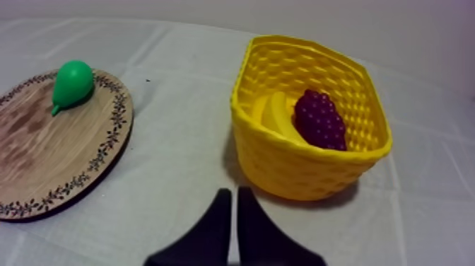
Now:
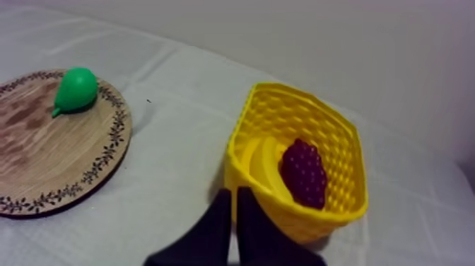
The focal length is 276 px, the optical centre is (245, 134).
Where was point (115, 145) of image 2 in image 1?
[118, 128]
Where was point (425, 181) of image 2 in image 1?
[446, 119]
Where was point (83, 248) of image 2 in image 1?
[98, 238]
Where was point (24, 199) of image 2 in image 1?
[33, 200]
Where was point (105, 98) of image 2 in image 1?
[103, 86]
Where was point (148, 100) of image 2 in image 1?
[147, 80]
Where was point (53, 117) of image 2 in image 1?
[53, 115]
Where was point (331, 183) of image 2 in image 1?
[349, 128]
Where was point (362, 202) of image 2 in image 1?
[385, 139]
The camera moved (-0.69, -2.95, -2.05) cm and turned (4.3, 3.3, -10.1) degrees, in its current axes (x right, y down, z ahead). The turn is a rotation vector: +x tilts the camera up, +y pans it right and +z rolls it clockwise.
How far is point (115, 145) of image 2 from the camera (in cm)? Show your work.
Same point in image 1: (118, 128)
Lens distortion: too large to triangulate
Depth by eye: about 35.0 cm
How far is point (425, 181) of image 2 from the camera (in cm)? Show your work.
Same point in image 1: (446, 119)
Lens distortion: too large to triangulate
Depth by eye: about 55.3 cm
